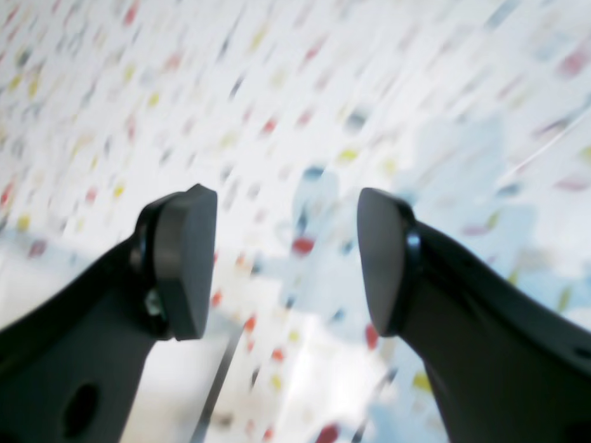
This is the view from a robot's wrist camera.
Looking at this photo, what's the depth of point (x=197, y=76)? I need it in centimetres. Number only.

28.1

Which is the far one, point (x=209, y=41) or point (x=238, y=211)?

point (x=209, y=41)

Camera-to-point (x=184, y=332) range? I need it in centimetres. Number only.

9.0

Which one is more distant from the lens: point (x=365, y=85) or point (x=340, y=407)?

point (x=365, y=85)

